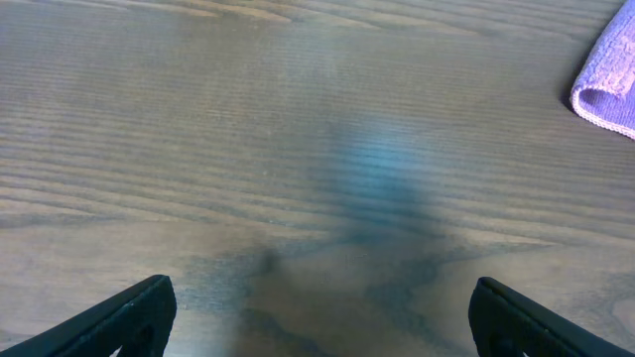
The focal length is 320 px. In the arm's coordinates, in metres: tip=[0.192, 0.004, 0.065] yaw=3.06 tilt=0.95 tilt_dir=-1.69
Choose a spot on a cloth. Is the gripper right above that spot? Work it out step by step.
Cloth: pixel (602, 95)
Spot straight below the gripper: (309, 318)
Offset right in the picture ≈ 0.218 m
Offset up in the picture ≈ 0.156 m
Picture right, in the arm's axes = (cos(yaw), sin(yaw)) = (cos(3.06), sin(3.06)) = (-0.997, 0.082)
Picture up, in the arm's axes = (-sin(yaw), cos(yaw)) = (-0.082, -0.997)
Move = offset right * picture right + offset up * picture up = 0.218 * (-0.997, 0.082) + 0.156 * (-0.082, -0.997) = (-0.230, -0.138) m
Goal = tip + move = (0.192, 0.004) + (-0.230, -0.138) = (-0.038, -0.134) m
Length of the move = sqrt((-0.230)^2 + (-0.138)^2) = 0.268 m
Lined up (within 0.02 m)? 0.268 >= 0.02, so no
